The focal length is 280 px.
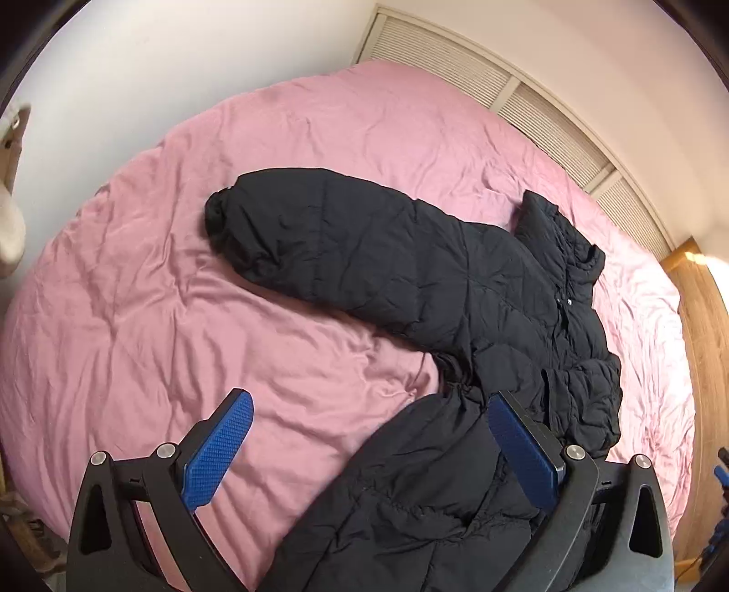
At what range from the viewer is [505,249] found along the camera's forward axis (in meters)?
0.420

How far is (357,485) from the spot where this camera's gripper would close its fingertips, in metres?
0.152

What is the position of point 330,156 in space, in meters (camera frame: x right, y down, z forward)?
(-0.065, -0.254, 0.412)

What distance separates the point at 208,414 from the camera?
0.738 ft

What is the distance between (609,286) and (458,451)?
0.843 meters

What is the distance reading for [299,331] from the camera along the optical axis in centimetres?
28.9

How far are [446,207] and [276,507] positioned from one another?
1.687ft

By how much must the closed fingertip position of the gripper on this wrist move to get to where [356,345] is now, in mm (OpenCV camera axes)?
(-14, 5, 187)

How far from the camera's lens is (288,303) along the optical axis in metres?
0.295

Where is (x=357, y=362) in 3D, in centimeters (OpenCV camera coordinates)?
(-1.4, 5.8, 31.0)

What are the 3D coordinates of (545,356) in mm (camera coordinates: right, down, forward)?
(286, 75, 389)

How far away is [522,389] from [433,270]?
197mm

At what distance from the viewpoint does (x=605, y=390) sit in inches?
13.78

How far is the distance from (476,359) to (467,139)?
0.675m

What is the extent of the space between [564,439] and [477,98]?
143.2 cm

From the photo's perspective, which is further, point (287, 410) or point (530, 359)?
point (530, 359)

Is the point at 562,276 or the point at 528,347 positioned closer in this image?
the point at 528,347

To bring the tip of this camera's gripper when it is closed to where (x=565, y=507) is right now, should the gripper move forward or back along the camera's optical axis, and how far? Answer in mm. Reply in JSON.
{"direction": "back", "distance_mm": 88}

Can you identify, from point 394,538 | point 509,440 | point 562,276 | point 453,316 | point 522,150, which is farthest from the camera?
point 522,150

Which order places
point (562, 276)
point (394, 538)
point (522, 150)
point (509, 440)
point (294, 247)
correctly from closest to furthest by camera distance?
1. point (509, 440)
2. point (394, 538)
3. point (294, 247)
4. point (562, 276)
5. point (522, 150)

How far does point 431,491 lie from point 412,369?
0.148 metres

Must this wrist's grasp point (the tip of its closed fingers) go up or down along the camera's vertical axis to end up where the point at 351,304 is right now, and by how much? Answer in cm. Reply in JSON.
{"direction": "up", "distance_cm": 4.1}

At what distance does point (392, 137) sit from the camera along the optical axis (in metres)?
0.515

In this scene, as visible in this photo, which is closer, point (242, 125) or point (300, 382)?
point (300, 382)

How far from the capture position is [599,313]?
0.565 metres

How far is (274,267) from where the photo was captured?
10.93 inches

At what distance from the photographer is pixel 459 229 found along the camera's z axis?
1.309 feet
